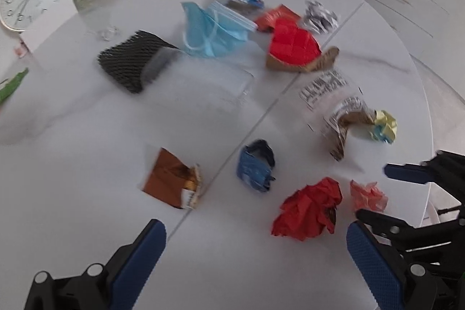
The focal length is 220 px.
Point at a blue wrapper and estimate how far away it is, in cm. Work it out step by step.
Pixel: (256, 165)
Edge pixels: (254, 189), (256, 140)
Apparent span = sqrt((256 - 254)^2 + (189 - 140)^2) = 49 px
Physical span: about 4.9 cm
Depth = focal length * physical span / apparent span = 220 * 4.9 / 49 = 22.0 cm
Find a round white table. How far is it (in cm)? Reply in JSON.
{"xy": [224, 290], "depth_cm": 19.0}
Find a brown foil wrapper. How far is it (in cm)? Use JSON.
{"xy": [173, 183], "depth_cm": 21.5}
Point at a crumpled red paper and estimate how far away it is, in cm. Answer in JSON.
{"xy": [308, 210], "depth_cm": 18.3}
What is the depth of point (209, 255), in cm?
20.2
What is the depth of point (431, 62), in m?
1.400
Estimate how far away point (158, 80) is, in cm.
27.8
